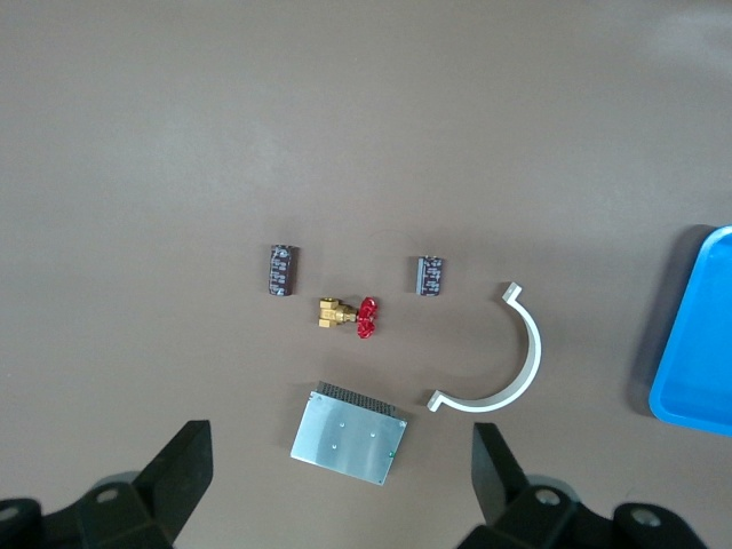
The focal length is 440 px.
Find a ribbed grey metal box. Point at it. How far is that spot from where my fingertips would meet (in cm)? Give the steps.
Where the fingertips would meet: at (341, 446), depth ≈ 16.4 cm
Ribbed grey metal box: at (349, 434), depth ≈ 57.2 cm
Ahead = object depth - fingertip depth = 57.2 - 16.4 = 40.8 cm
Right of the fingertips ≈ -1.6 cm
Down from the fingertips ≈ 13.8 cm
Distance = √(ahead² + right² + down²) = √(40.8² + (-1.6)² + 13.8²) = 43.1 cm
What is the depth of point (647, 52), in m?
0.528
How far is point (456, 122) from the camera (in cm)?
54.5
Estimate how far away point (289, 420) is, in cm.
61.2
